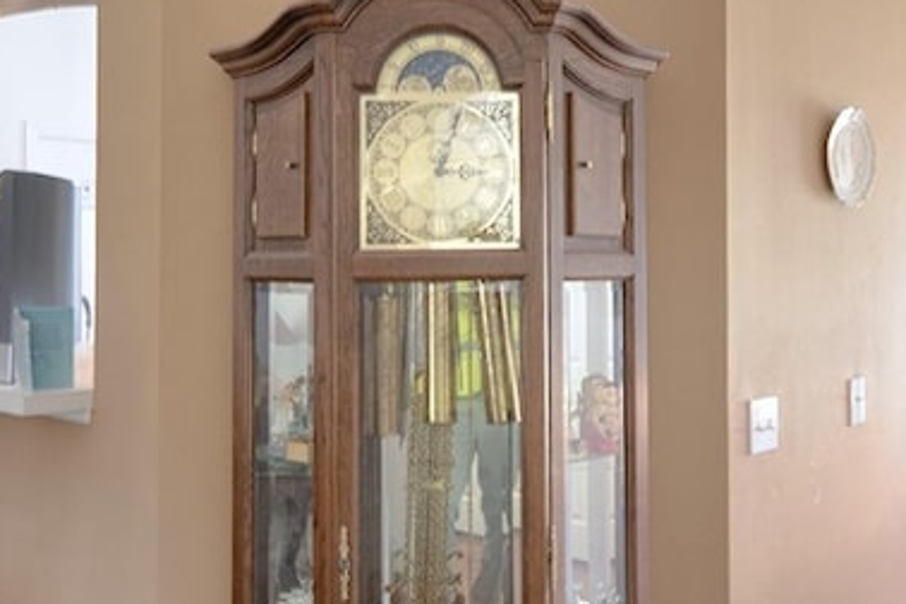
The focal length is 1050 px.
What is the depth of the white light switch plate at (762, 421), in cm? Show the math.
Opposite edges: (764, 396), (764, 455)
Real size ~ 12.4 cm
Apparent size = 455 - 396 = 59 px
Depth = focal length * real size / apparent size = 1050 * 12.4 / 59 = 220.7 cm
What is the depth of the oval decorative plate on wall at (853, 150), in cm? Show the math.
Opposite edges: (850, 106), (850, 207)
Real size ~ 24.0 cm
Apparent size = 207 - 106 = 101 px
Depth = focal length * real size / apparent size = 1050 * 24.0 / 101 = 249.5 cm
